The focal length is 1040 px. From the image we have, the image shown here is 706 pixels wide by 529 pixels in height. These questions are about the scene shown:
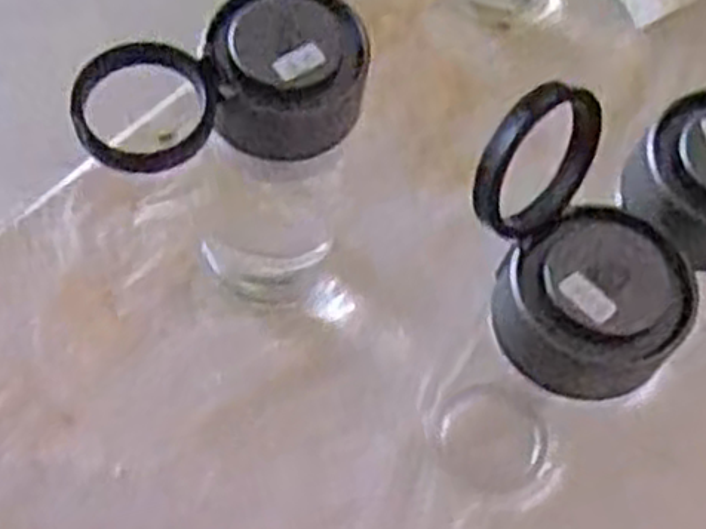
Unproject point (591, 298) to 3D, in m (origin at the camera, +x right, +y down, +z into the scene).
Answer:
(0.084, 0.013, 0.384)

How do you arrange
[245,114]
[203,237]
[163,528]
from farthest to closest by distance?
[203,237]
[163,528]
[245,114]

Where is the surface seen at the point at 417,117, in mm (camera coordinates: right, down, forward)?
(37, -87, 644)

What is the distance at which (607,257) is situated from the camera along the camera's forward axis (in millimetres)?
391

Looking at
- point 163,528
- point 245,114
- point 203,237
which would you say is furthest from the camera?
point 203,237

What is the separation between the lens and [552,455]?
0.528m

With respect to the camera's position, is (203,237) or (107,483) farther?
(203,237)

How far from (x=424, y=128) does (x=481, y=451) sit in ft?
0.681

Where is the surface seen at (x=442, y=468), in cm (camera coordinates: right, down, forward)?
(4.5, 10.5, 53.3)

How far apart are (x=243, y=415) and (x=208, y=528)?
0.062 metres

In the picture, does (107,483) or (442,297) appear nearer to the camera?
(107,483)

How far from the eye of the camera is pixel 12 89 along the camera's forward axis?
1880mm

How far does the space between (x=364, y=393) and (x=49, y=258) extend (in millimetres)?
184

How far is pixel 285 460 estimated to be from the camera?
527 mm

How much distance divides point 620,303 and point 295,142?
5.59 inches

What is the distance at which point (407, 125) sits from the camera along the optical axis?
0.633 meters

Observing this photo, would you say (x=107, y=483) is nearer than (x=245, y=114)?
No

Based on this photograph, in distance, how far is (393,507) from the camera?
523mm

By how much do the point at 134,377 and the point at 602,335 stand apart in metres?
0.246

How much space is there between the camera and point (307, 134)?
1.408 ft

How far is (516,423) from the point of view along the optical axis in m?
0.544

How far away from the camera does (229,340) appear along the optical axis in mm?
546

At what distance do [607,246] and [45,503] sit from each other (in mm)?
291
